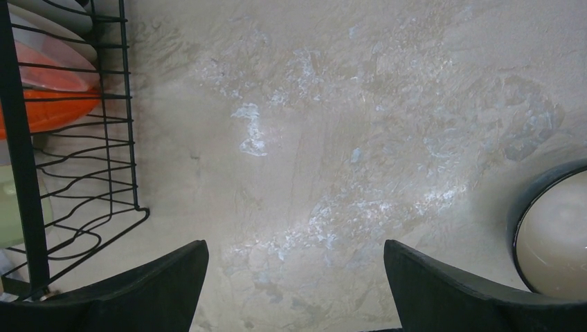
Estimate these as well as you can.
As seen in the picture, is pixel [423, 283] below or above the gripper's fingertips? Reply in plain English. In the picture, pixel [423, 283] is below the gripper's fingertips.
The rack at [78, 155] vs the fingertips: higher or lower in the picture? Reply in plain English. The rack at [78, 155] is higher in the picture.
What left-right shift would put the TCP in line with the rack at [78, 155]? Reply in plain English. 29.5 centimetres to the left to line up with the rack.
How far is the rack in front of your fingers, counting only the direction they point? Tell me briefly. 23.4 centimetres forward.
